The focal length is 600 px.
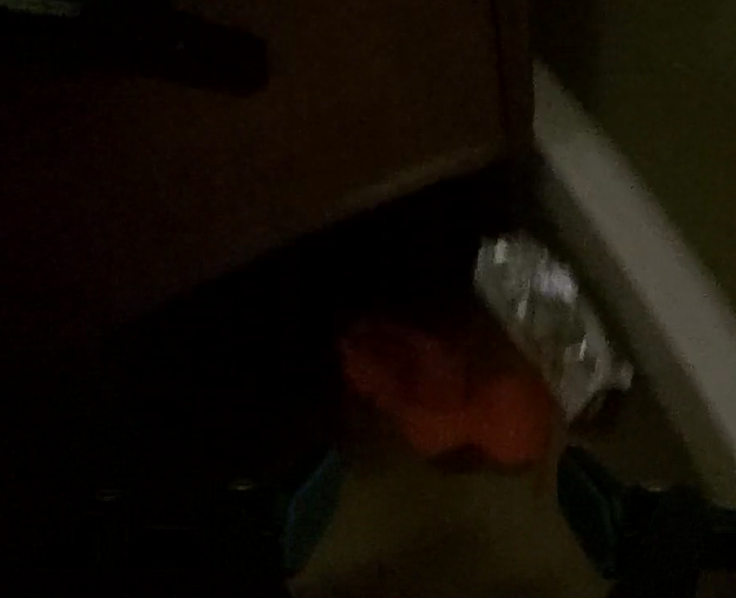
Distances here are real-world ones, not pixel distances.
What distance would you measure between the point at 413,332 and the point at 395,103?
211mm

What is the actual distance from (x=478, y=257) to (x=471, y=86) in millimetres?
167

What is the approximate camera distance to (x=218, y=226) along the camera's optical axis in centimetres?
48.8

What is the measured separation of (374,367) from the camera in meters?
0.551

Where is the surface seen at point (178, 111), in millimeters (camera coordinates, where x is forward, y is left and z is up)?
(380, 127, 123)

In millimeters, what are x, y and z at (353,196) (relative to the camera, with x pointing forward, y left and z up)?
(508, 13, 85)

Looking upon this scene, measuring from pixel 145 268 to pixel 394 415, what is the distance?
0.247 meters

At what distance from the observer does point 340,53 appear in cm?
38.2

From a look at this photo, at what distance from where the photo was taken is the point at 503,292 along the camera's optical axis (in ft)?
1.736

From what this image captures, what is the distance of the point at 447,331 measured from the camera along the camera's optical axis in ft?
1.780

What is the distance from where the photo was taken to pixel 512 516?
0.467 metres

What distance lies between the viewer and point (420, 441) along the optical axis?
50.4 cm

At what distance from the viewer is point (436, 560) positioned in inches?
18.56

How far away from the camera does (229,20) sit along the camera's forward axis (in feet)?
1.100

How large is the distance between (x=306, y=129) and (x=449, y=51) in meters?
0.115

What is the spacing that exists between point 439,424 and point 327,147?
9.52 inches

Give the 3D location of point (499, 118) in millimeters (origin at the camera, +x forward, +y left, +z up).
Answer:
(478, -104, 148)

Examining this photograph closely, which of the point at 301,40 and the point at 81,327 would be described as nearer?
the point at 301,40

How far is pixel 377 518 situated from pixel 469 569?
3.51 inches
